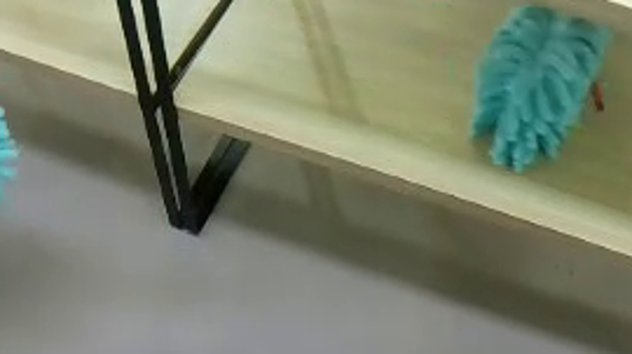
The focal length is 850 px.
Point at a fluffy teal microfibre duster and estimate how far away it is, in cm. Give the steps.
Pixel: (546, 55)
Opposite edges: (481, 68), (581, 108)
Apparent size = √((581 - 481)² + (108 - 68)²) = 108 px
True size ≈ 6.7 cm
Depth = focal length × true size / apparent size = 850 × 6.7 / 108 = 52.7 cm
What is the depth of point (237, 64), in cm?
56.7
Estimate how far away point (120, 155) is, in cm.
72.2
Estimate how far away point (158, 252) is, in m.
0.671
